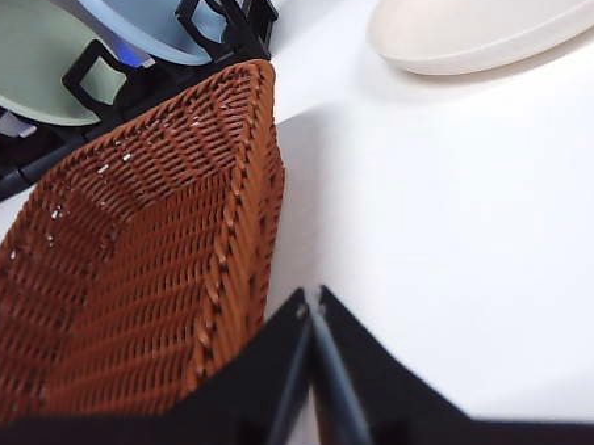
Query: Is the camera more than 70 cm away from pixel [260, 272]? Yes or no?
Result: No
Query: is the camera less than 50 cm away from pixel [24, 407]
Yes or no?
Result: Yes
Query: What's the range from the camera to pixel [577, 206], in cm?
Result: It's about 24.7 cm away.
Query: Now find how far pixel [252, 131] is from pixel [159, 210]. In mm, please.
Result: ~141 mm
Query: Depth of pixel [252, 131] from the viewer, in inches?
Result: Approximately 12.3 in.
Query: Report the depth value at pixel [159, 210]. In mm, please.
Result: Maybe 425 mm.
